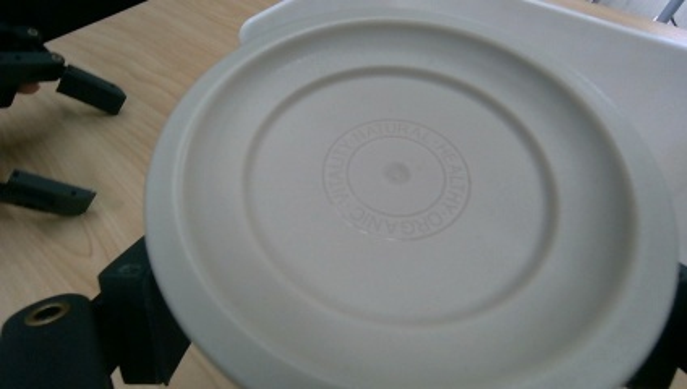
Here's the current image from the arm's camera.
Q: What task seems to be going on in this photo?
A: A robot seems to be handling a round dish above a table, perhaps to move it or put it down.
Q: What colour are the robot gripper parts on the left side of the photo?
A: They are black.
Q: Work out how far the spot @ x=616, y=55 is from the camera's viewpoint. A rough figure will do.
A: It's 183 mm away.
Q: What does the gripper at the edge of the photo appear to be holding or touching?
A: It appears to be holding a round plate-like dish.
